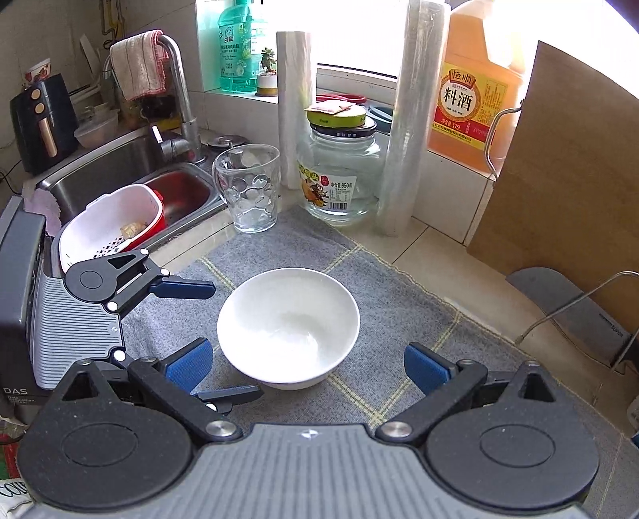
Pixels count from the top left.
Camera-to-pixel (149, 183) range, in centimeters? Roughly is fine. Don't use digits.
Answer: fifty-two centimetres
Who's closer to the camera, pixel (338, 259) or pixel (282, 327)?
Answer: pixel (282, 327)
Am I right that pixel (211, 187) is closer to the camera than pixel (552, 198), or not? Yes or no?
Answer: no
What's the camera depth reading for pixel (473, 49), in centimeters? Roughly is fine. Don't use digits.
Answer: twenty-three centimetres
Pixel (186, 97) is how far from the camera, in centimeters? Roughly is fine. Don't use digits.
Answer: forty-six centimetres
